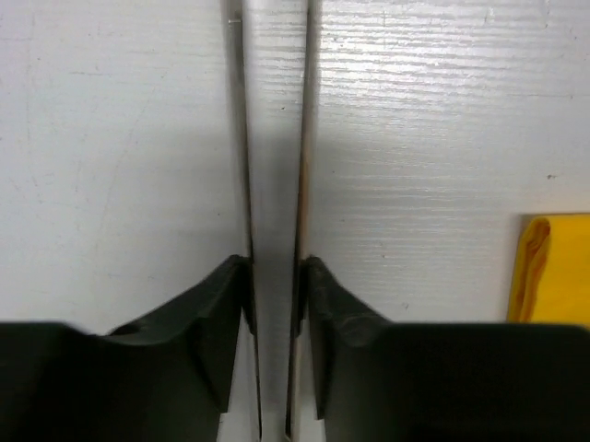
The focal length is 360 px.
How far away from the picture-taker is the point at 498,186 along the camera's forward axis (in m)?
0.136

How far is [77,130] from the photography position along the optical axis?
142 mm

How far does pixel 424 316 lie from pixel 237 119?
112mm

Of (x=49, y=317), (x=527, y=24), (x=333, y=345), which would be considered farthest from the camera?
(x=49, y=317)

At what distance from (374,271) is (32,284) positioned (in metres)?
0.152

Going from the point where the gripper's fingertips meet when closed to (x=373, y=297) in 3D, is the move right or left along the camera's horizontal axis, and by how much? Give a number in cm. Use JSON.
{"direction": "right", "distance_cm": 4.2}

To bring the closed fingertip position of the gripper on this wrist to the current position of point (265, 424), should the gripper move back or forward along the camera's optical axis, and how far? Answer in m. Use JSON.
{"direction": "forward", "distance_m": 0.026}

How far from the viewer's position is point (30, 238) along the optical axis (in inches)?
6.13

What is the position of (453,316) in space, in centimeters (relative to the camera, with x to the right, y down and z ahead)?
(7.0, 3.9, 15.2)

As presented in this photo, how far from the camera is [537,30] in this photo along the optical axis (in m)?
0.122

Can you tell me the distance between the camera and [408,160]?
0.137 metres

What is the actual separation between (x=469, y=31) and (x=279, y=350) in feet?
0.477

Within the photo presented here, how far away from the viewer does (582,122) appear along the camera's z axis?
0.420 ft

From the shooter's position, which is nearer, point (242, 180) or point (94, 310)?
point (242, 180)

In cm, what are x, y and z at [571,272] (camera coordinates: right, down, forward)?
(10.4, 1.7, 13.1)

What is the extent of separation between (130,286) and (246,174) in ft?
0.240

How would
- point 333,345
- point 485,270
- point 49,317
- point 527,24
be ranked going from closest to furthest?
1. point 333,345
2. point 527,24
3. point 485,270
4. point 49,317

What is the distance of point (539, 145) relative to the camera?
131 mm

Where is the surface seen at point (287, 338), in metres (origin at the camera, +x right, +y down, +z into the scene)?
(0.000, 0.051, 0.161)

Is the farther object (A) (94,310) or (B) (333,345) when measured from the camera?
(A) (94,310)

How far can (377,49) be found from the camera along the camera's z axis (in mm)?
127

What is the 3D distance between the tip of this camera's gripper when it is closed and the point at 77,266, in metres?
0.088

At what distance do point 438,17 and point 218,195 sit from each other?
102mm

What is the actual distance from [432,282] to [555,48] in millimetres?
94

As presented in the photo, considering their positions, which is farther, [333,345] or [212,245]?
[212,245]

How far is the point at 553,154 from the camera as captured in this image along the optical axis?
13.2 centimetres

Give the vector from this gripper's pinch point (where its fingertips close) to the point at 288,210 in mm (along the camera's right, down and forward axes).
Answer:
(5, -22, -4)
